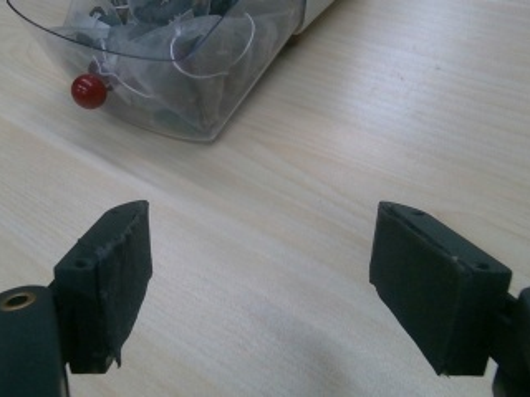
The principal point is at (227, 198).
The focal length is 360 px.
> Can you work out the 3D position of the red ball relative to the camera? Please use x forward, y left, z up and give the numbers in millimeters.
(180, 71, 53)
